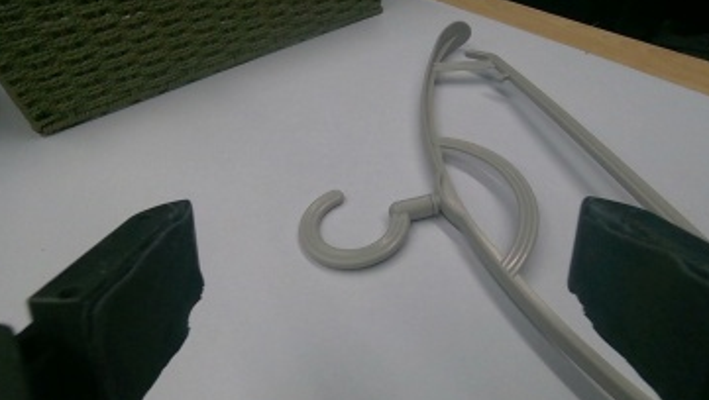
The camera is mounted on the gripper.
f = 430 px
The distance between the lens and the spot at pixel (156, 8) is thirty-six centimetres.
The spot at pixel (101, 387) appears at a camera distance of six centimetres.
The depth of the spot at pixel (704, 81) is thirty-seven centimetres.
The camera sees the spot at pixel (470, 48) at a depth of forty-one centimetres.
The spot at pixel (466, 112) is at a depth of thirty-three centimetres.
